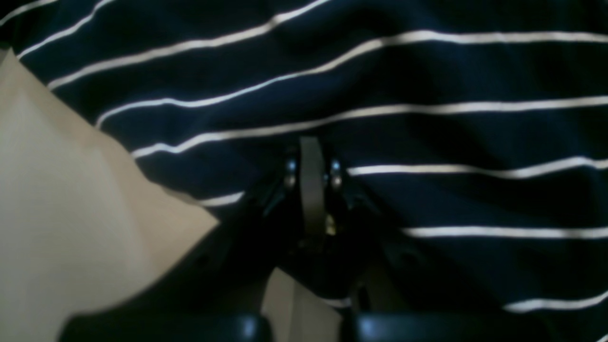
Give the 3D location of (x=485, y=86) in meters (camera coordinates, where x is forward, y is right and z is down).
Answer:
(0.108, 0.074, -0.037)

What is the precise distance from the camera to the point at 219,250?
0.212ft

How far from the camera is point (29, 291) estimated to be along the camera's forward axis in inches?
5.14

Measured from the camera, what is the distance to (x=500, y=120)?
0.106m

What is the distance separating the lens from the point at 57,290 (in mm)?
132

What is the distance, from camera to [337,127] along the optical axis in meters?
0.121

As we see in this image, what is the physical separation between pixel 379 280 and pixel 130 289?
13.3 cm

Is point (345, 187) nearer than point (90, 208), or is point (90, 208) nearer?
point (345, 187)

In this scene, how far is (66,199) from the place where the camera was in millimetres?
138

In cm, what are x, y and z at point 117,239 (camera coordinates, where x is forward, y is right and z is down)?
(13.6, -10.2, 3.5)

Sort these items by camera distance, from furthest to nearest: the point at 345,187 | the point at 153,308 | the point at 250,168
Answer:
the point at 250,168, the point at 345,187, the point at 153,308

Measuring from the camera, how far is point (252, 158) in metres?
0.124

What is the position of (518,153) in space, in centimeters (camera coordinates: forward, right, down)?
(10.7, 8.8, -0.8)

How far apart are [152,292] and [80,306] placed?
0.124m

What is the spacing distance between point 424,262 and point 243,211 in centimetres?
5.2

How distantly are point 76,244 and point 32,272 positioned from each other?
0.026 metres

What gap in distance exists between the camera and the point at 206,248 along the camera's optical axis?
6.5cm

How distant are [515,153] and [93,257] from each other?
209mm

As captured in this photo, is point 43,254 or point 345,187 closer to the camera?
point 345,187

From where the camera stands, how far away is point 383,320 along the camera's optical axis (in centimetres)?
3.9

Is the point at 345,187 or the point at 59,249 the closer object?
the point at 345,187

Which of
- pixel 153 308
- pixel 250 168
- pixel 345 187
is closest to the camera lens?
pixel 153 308
